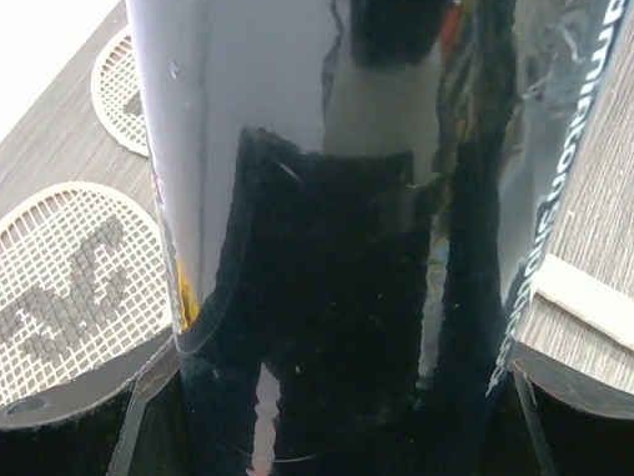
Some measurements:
What depth does the camera see pixel (x=76, y=385) at? A rough figure will do. Tell me briefly. Answer: In this image, the depth of pixel (x=76, y=385) is roughly 9 centimeters.
Quick one: depth of pixel (x=104, y=386)? A rough figure will do. Tell me briefly. Answer: The range from the camera to pixel (x=104, y=386) is 9 centimeters.
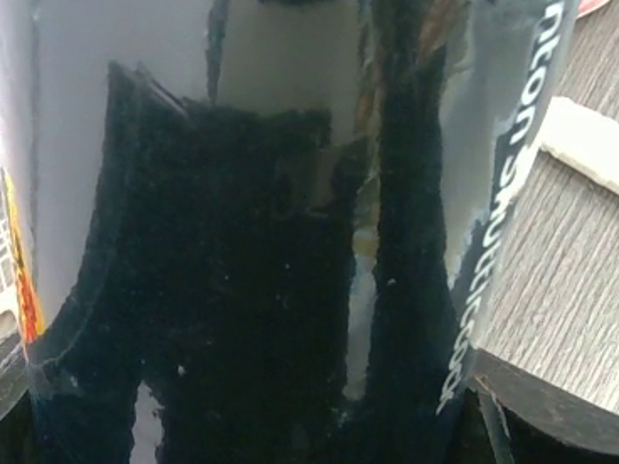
What depth does the camera see pixel (x=103, y=152) at? A rough figure will do. Tell me briefly. Answer: In this image, the depth of pixel (x=103, y=152) is roughly 6 centimeters.
Quick one: depth of pixel (x=182, y=115)? A rough figure will do. Tell me briefly. Answer: The range from the camera to pixel (x=182, y=115) is 6 centimeters.
